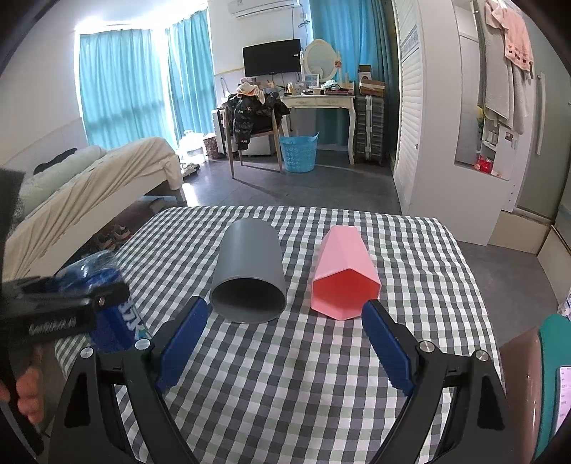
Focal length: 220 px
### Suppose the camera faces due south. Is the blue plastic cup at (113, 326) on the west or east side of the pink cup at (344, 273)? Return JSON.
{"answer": "east"}

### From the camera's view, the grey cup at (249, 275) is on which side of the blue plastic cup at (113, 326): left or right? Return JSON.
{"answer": "right"}

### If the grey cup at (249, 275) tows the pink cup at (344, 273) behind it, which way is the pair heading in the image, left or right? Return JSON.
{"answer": "left"}

